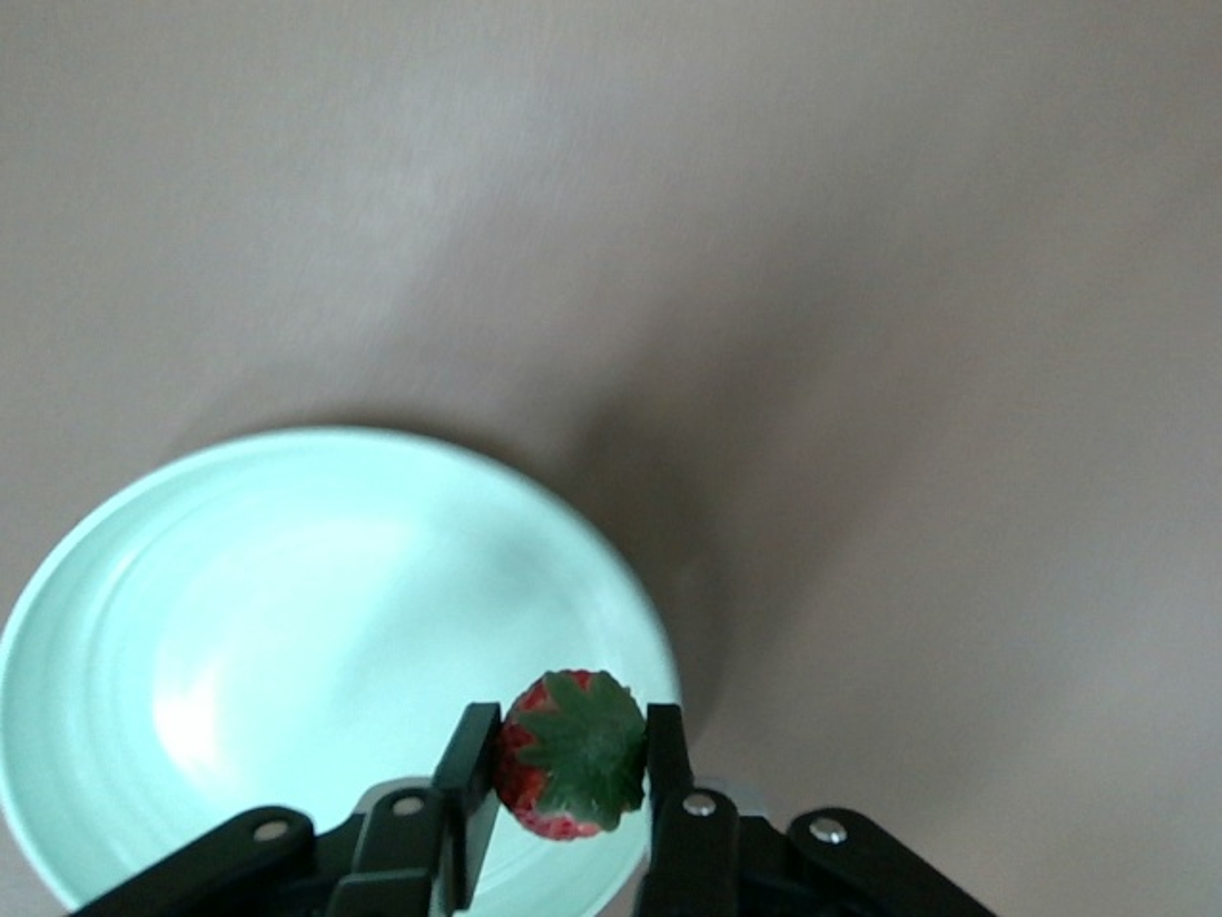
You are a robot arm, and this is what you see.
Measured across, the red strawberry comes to 2.8 centimetres.
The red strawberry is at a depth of 13.9 centimetres.
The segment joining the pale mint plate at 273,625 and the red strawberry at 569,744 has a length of 13.3 centimetres.
